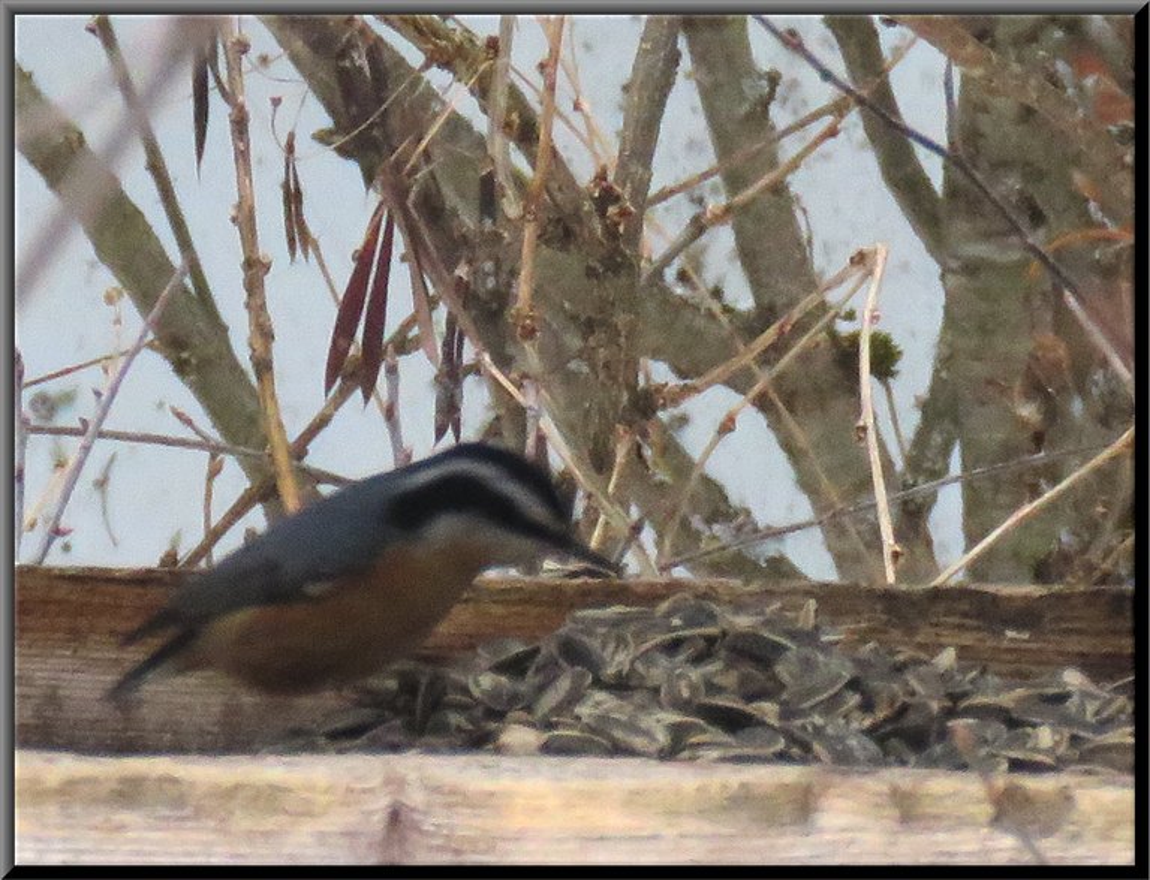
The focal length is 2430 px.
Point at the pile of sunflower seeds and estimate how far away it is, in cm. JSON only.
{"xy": [731, 702], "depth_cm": 55.4}
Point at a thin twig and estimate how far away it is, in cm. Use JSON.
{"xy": [256, 277], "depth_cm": 65.6}
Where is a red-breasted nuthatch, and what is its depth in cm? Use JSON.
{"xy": [361, 573], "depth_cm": 55.3}
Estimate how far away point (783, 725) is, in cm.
54.2
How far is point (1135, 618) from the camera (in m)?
0.60
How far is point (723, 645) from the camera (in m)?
0.58
